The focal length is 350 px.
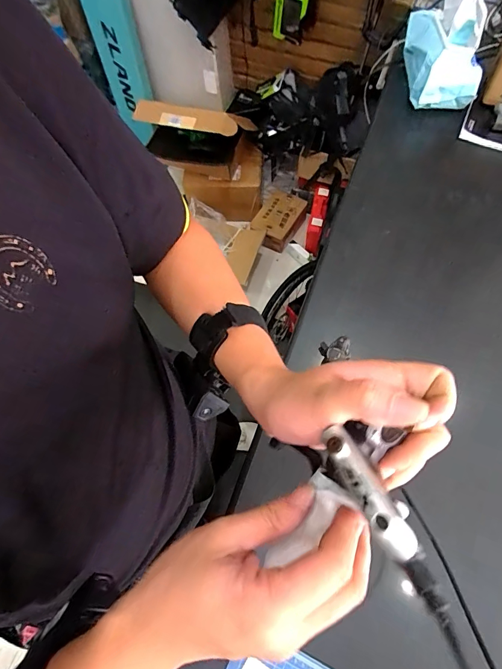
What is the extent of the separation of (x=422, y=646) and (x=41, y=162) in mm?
659

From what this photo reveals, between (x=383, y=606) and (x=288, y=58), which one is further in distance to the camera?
(x=288, y=58)

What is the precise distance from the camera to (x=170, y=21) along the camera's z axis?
1.327m

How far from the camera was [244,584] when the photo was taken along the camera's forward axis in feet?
0.549

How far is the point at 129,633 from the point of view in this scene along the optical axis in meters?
0.182

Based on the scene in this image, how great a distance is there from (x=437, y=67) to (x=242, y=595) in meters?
0.886

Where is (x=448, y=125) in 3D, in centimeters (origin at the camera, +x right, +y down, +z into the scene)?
(43.2, -44.9, 79.2)

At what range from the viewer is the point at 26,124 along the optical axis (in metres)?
0.196

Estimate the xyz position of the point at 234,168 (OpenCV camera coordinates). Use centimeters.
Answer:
(-6.4, -68.7, 155.4)

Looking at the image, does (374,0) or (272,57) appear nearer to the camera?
(374,0)

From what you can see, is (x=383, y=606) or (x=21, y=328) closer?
(x=21, y=328)

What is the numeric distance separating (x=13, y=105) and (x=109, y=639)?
0.921 feet

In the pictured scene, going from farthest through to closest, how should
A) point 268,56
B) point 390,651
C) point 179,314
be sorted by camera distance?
point 268,56 → point 390,651 → point 179,314

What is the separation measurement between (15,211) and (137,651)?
240 mm

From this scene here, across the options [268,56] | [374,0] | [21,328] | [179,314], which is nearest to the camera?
[21,328]

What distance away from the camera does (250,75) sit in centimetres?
156.7

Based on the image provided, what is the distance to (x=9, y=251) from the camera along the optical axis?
18.6cm

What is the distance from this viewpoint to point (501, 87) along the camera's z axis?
69.9 centimetres

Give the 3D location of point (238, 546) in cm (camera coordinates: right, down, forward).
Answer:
(-0.7, 12.1, 19.2)

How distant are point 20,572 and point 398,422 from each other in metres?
0.262

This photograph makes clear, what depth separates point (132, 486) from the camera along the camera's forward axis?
0.287 m

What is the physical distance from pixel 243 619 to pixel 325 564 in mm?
46

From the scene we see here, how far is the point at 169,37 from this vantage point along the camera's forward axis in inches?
54.28
